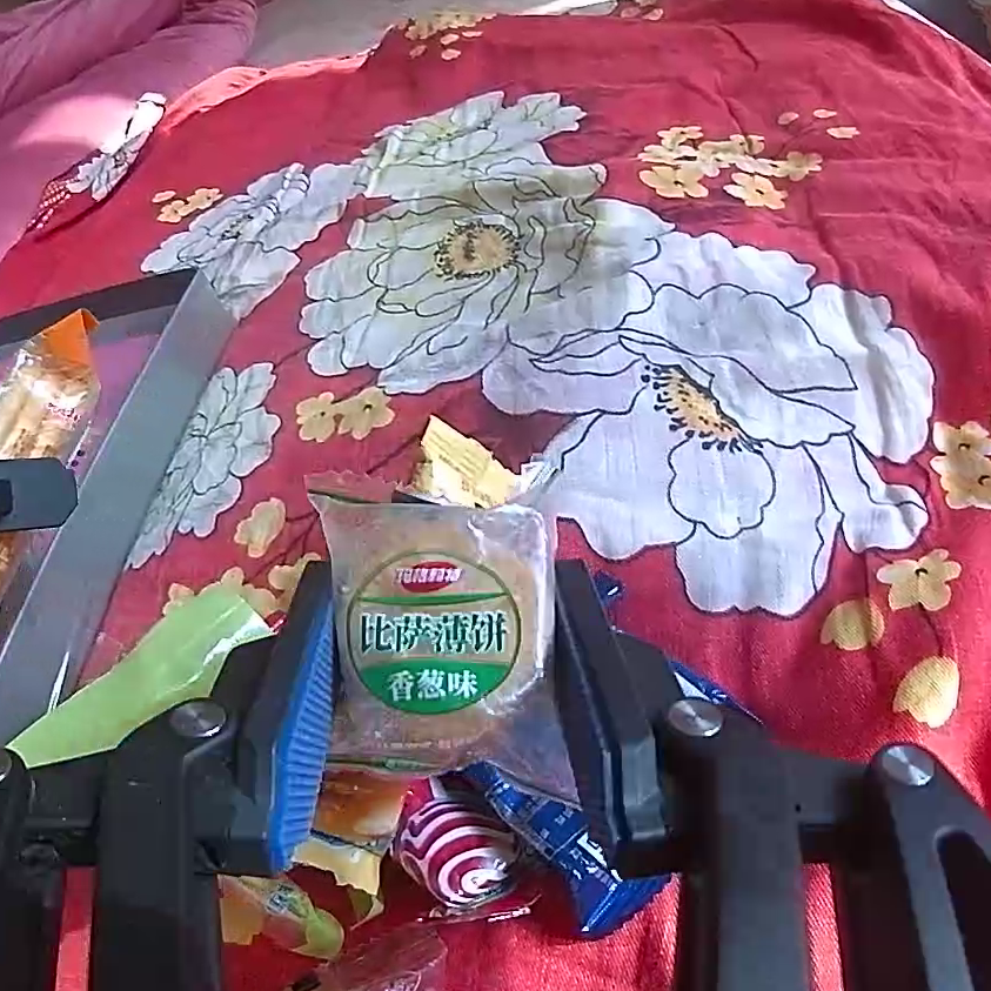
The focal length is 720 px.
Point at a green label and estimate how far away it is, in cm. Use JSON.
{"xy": [434, 630], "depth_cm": 10.1}
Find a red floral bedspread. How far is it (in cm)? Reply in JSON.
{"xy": [917, 417], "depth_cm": 19.2}
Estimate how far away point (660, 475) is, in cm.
20.0
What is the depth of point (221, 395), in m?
0.311
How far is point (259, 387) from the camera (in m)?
0.302
